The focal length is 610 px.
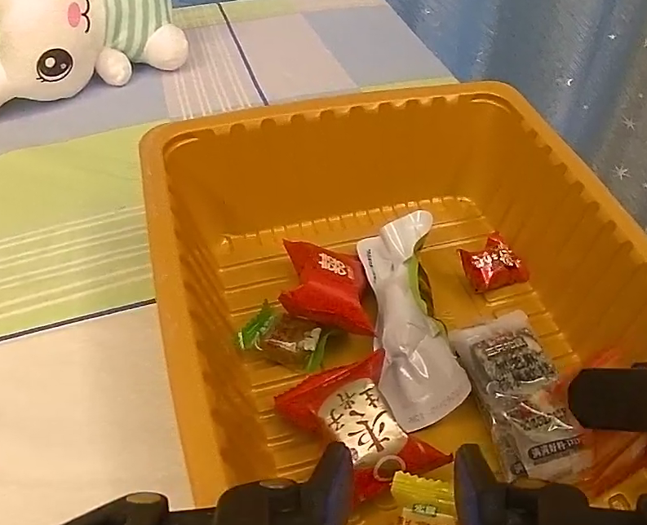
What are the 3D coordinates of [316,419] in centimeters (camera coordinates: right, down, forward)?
(-0.4, 6.3, 23.9)

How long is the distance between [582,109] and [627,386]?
1.003 meters

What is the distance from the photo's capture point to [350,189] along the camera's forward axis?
0.345 meters

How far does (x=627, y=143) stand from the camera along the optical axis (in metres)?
1.111

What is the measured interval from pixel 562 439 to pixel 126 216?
0.274 metres

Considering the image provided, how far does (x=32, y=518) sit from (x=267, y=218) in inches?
7.83

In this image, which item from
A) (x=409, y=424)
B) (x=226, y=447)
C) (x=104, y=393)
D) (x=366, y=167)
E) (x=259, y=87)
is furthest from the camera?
(x=259, y=87)

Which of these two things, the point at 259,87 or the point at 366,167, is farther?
the point at 259,87

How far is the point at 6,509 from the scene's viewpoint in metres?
0.228

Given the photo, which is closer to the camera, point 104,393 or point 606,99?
point 104,393

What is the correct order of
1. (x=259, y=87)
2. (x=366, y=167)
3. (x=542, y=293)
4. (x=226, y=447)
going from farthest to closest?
(x=259, y=87), (x=366, y=167), (x=542, y=293), (x=226, y=447)

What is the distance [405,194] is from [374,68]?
0.186 meters

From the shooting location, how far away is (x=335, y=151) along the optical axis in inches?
13.04

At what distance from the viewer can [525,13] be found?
79.2 centimetres

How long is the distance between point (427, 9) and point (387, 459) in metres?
0.737

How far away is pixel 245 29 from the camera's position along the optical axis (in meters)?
0.553

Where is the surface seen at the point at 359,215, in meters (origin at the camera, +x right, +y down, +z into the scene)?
(0.020, -0.027, 0.354)

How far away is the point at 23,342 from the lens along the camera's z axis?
0.292 metres

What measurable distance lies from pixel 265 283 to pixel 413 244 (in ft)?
0.259

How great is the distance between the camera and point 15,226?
35.4 cm

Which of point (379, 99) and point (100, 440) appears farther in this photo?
point (379, 99)

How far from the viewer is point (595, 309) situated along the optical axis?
27.4 cm

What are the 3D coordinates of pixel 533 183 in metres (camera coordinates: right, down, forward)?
(0.112, -0.044, 0.314)
